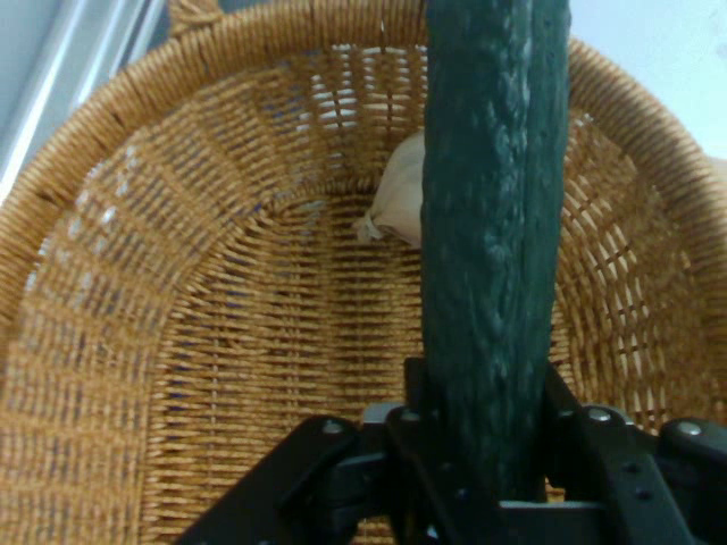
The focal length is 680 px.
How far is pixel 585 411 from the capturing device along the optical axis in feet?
0.453

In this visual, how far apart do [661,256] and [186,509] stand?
0.668 feet

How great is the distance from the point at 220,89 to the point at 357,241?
0.084 meters

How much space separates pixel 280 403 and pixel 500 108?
184 mm

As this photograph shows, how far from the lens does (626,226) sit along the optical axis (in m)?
0.253

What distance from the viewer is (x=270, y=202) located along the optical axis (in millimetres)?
313

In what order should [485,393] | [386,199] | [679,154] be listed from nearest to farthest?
[485,393] < [679,154] < [386,199]

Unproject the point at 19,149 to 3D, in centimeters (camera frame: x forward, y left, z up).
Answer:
(42.1, 20.9, 7.5)

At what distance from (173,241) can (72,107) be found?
192mm

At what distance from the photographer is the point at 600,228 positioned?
265 mm

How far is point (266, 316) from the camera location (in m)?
0.299

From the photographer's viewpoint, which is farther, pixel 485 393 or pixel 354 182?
pixel 354 182

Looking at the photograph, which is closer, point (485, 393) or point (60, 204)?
point (485, 393)

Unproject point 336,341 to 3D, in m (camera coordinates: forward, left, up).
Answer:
(0.289, 0.012, -0.029)

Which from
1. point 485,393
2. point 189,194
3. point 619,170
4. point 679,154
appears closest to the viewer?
point 485,393

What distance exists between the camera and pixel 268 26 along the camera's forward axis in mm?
264

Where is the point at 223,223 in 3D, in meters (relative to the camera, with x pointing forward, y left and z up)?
(0.312, 0.064, 0.022)

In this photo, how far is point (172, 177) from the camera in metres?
0.295

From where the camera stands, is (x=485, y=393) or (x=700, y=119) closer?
(x=485, y=393)

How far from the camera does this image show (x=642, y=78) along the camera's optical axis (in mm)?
321

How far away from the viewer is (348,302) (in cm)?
29.4

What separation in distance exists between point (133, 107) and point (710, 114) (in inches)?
9.77

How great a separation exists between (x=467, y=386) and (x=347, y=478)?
3.4 cm
